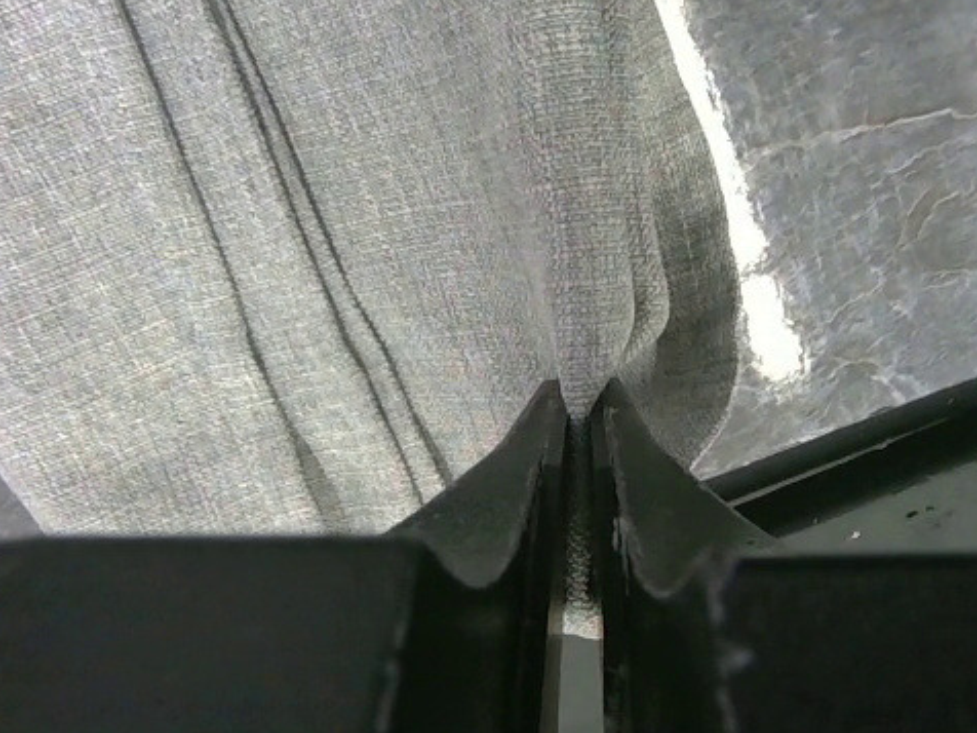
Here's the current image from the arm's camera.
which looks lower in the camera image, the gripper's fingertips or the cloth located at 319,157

the gripper's fingertips

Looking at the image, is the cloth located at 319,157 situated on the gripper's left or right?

left

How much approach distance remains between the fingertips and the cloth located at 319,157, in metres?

0.043 m

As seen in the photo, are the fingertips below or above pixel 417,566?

above

